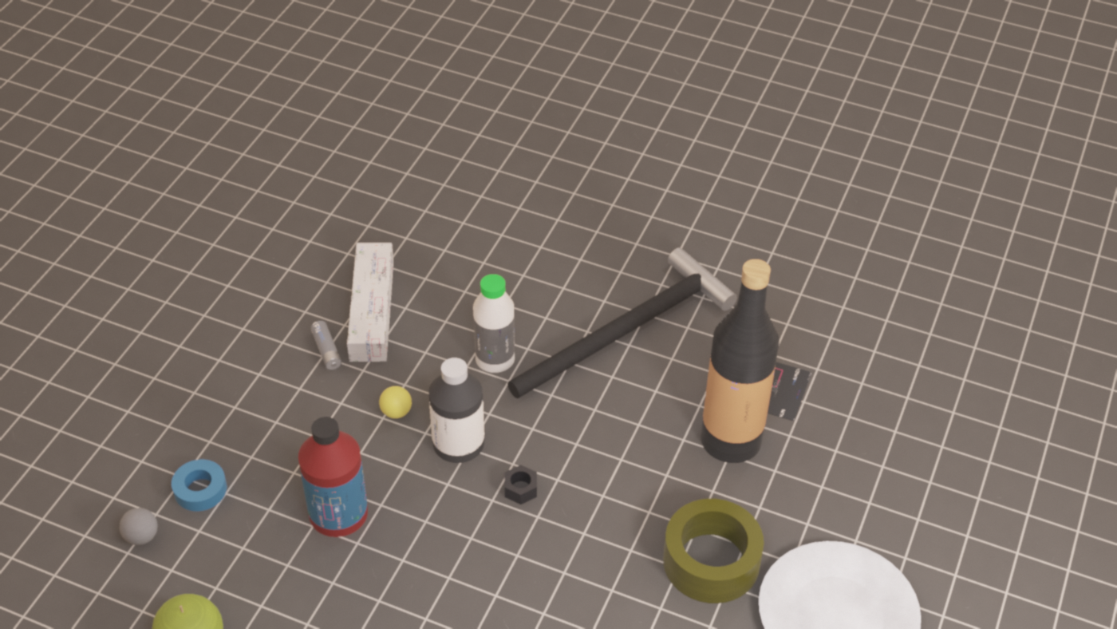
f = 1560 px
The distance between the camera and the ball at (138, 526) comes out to 1.79 m.
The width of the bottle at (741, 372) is 0.07 m.
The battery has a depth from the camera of 2.00 m.
